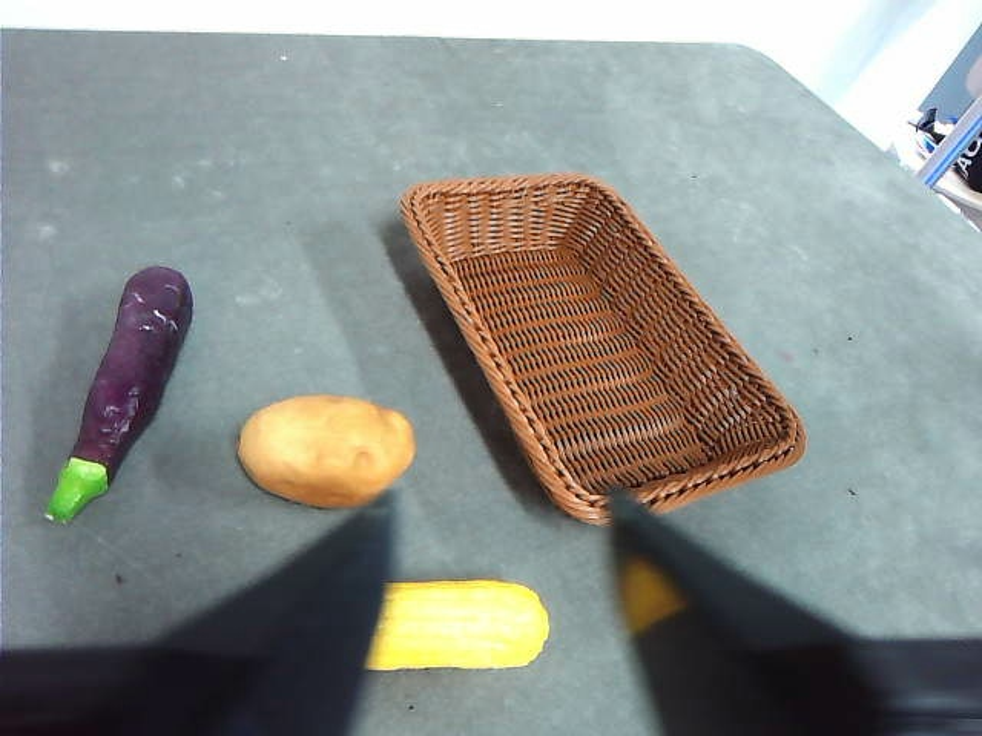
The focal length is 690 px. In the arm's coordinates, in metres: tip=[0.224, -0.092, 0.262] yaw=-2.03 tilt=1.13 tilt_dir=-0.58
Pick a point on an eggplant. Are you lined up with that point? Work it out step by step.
Eggplant: pixel (128, 381)
Where the gripper would land if it went straight down: below the picture
Error right in the picture: about -0.155 m
Error up in the picture: about 0.184 m
Picture right, in the arm's axes = (cos(yaw), sin(yaw)) = (cos(-2.03), sin(-2.03)) = (-0.443, -0.896)
Picture up, in the arm's axes = (-sin(yaw), cos(yaw)) = (0.896, -0.443)
Move = error right * picture right + error up * picture up = -0.155 * (-0.443, -0.896) + 0.184 * (0.896, -0.443) = (0.234, 0.057) m
Goal = tip + move = (0.224, -0.092) + (0.234, 0.057) = (0.458, -0.035) m
Length of the move = sqrt(0.234^2 + 0.057^2) = 0.241 m
Lined up (within 0.02 m)? 0.241 >= 0.02, so no
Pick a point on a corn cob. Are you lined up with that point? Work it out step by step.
Corn cob: pixel (458, 624)
Where the gripper would land if it went straight down: below the picture
Error right in the picture: about 0.033 m
Error up in the picture: about 0.070 m
Picture right, in the arm's axes = (cos(yaw), sin(yaw)) = (cos(-2.03), sin(-2.03)) = (-0.443, -0.896)
Picture up, in the arm's axes = (-sin(yaw), cos(yaw)) = (0.896, -0.443)
Move = error right * picture right + error up * picture up = 0.033 * (-0.443, -0.896) + 0.070 * (0.896, -0.443) = (0.048, -0.061) m
Goal = tip + move = (0.224, -0.092) + (0.048, -0.061) = (0.272, -0.153) m
Length of the move = sqrt(0.048^2 + (-0.061)^2) = 0.078 m
Lined up (within 0.02 m)? 0.078 >= 0.02, so no
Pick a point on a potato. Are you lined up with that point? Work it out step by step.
Potato: pixel (326, 450)
Where the gripper would land if it went straight down: below the picture
Error right in the picture: about -0.044 m
Error up in the picture: about 0.146 m
Picture right, in the arm's axes = (cos(yaw), sin(yaw)) = (cos(-2.03), sin(-2.03)) = (-0.443, -0.896)
Picture up, in the arm's axes = (-sin(yaw), cos(yaw)) = (0.896, -0.443)
Move = error right * picture right + error up * picture up = -0.044 * (-0.443, -0.896) + 0.146 * (0.896, -0.443) = (0.150, -0.025) m
Goal = tip + move = (0.224, -0.092) + (0.150, -0.025) = (0.374, -0.117) m
Length of the move = sqrt(0.150^2 + (-0.025)^2) = 0.152 m
Lined up (within 0.02 m)? 0.152 >= 0.02, so no
